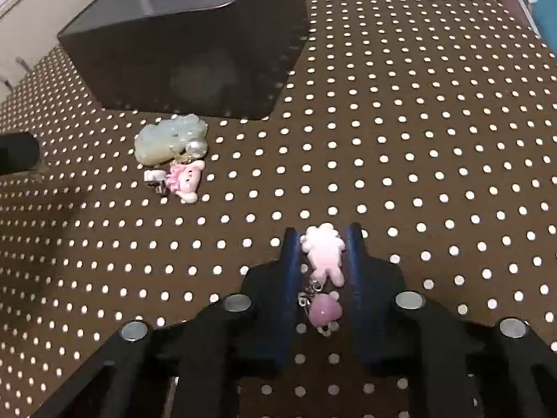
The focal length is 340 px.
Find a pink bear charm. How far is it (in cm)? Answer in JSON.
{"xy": [321, 242], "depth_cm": 12.3}
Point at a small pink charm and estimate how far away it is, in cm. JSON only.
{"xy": [324, 311], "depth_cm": 10.7}
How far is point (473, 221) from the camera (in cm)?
13.0
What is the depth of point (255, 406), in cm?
9.5
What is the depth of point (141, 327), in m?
0.065
